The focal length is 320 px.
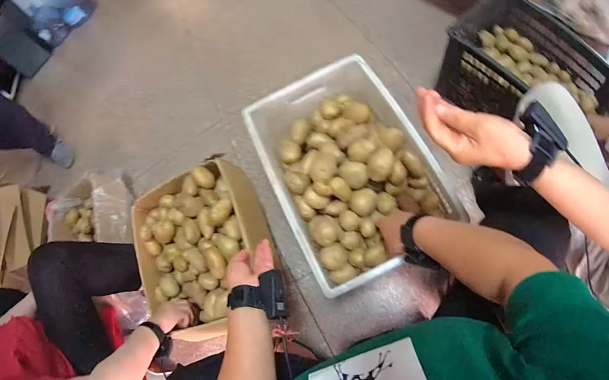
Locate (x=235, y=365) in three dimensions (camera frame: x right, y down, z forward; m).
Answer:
(-0.102, 0.246, 0.389)

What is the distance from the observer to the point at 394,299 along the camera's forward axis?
0.778 meters

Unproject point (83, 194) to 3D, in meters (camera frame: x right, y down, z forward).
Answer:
(-0.789, 0.003, 0.923)

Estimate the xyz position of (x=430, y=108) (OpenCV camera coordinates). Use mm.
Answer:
(131, -88, 307)

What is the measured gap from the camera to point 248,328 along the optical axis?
0.418 meters

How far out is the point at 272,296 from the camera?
0.424 metres

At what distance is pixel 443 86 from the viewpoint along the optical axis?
863 millimetres

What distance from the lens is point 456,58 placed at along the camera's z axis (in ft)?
2.362

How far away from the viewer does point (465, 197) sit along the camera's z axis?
0.817 meters

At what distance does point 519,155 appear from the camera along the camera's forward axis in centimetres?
27.3

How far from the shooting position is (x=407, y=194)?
0.674 meters

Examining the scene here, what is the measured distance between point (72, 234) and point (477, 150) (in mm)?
1283

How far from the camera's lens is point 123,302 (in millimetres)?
830
